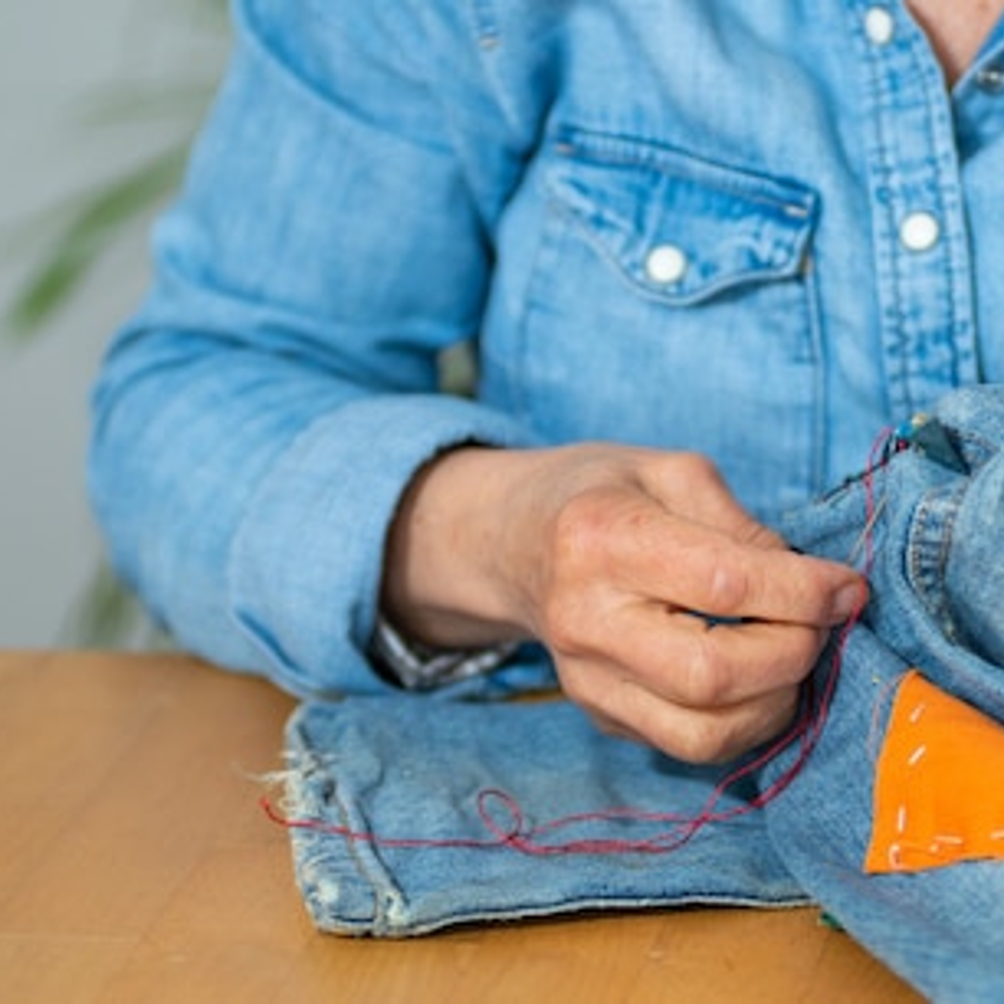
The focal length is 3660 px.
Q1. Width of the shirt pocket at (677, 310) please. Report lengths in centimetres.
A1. 13

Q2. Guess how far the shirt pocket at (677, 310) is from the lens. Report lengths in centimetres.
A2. 137

